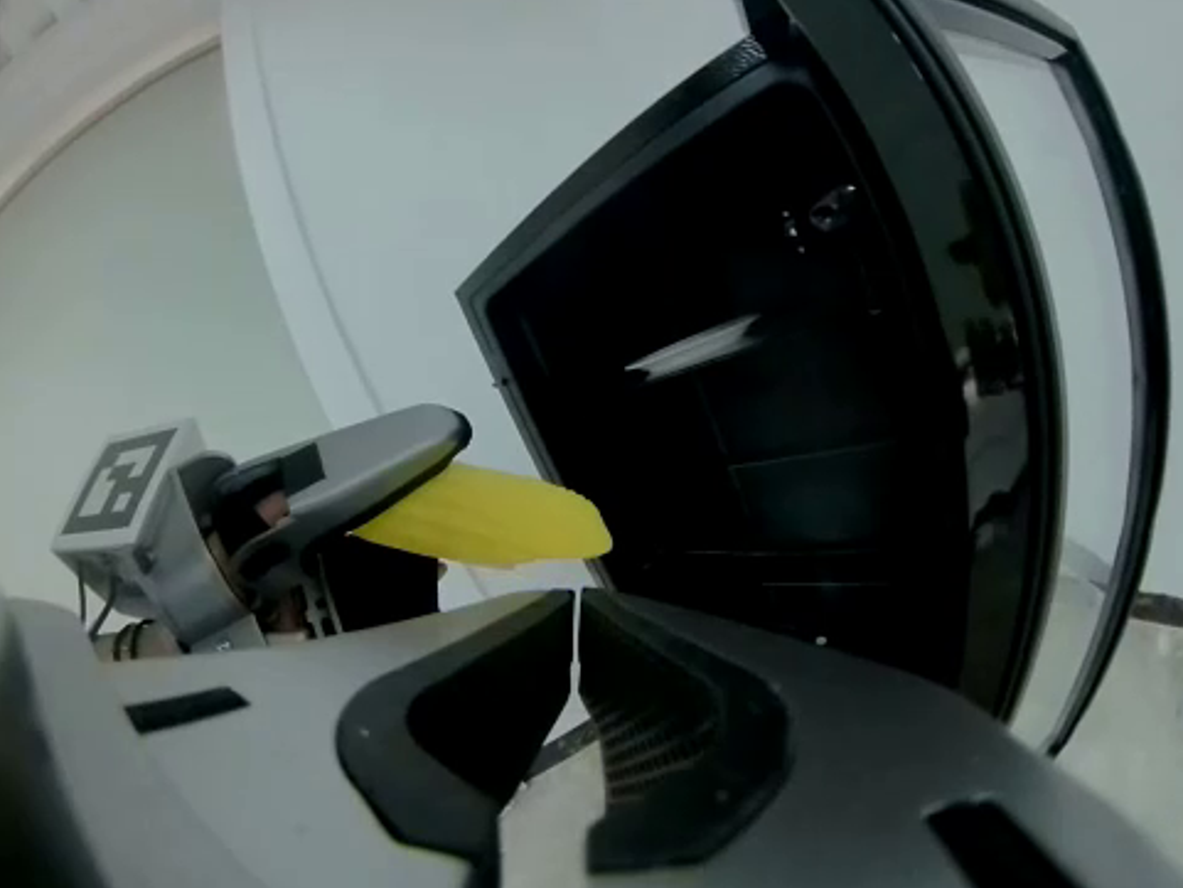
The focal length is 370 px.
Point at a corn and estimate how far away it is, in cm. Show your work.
Pixel: (478, 515)
Edge pixels: (478, 567), (494, 470)
Span in the image = sqrt((494 - 478)**2 + (567 - 470)**2) = 98 px
Actual span ~ 4.2 cm
Depth = focal length * actual span / span in the image = 370 * 4.2 / 98 = 15.9 cm
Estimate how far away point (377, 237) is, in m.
0.68
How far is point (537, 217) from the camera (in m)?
0.27
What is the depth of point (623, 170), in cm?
21.5
